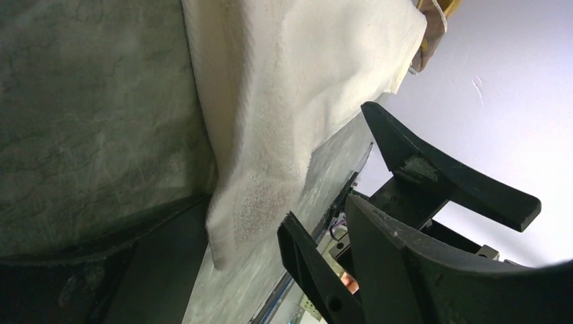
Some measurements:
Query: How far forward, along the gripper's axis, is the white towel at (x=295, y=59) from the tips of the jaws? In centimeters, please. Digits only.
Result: 6.1
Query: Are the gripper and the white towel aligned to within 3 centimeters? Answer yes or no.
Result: no
